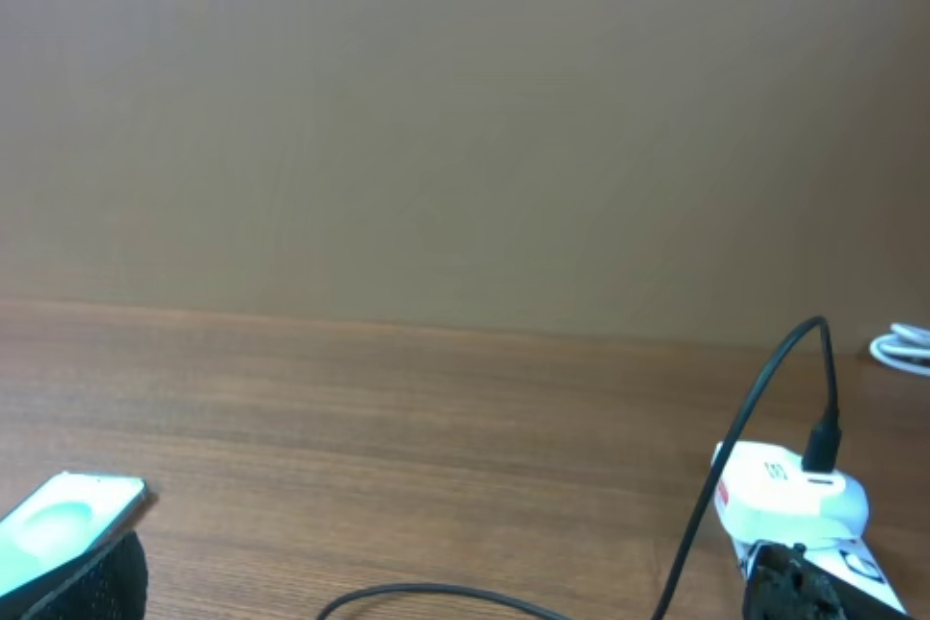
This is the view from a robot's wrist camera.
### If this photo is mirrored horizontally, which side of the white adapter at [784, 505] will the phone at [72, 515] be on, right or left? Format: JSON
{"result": "right"}

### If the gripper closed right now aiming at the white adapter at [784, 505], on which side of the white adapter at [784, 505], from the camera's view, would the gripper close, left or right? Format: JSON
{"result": "left"}

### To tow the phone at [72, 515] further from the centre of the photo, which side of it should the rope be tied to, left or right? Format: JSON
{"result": "left"}

